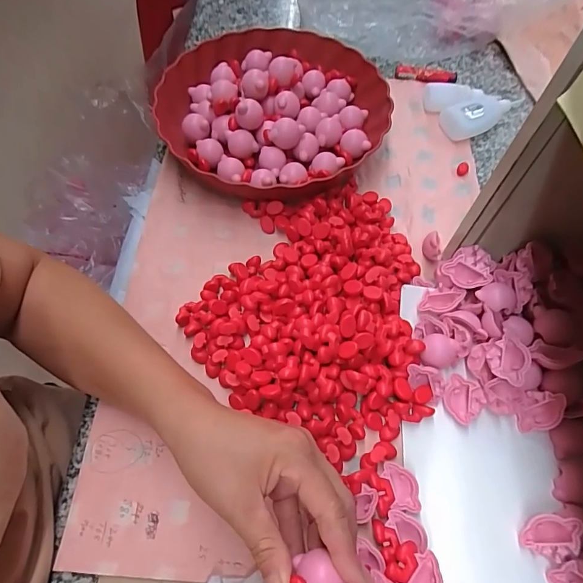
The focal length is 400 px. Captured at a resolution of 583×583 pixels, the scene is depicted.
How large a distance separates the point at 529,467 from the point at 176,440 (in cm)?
25.9

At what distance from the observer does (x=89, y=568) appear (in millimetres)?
263

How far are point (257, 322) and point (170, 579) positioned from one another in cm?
20.1

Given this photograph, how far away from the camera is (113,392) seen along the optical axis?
28.3cm

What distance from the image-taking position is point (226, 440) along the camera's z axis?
229 mm

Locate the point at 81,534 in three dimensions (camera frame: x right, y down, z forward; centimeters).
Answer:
(-15.4, 17.8, 27.5)

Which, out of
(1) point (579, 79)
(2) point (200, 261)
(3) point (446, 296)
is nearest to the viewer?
(1) point (579, 79)

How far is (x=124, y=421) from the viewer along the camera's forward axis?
12.49 inches

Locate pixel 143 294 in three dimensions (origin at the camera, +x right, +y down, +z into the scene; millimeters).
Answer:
(-140, 4, 375)

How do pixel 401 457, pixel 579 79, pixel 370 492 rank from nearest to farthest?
1. pixel 579 79
2. pixel 370 492
3. pixel 401 457

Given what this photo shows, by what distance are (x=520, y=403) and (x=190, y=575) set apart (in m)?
0.276

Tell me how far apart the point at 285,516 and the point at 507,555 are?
16.2 centimetres

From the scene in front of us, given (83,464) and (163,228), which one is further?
(163,228)

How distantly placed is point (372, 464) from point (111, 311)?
236 millimetres

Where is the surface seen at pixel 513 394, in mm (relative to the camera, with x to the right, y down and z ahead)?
(172, 81, 313)

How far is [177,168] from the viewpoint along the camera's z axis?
0.452 meters

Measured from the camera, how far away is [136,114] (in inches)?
46.81

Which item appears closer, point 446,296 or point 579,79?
point 579,79

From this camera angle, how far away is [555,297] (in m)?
0.328

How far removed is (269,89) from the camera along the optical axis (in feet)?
1.523

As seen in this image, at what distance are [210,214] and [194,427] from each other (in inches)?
9.99

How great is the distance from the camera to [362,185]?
1.471 ft
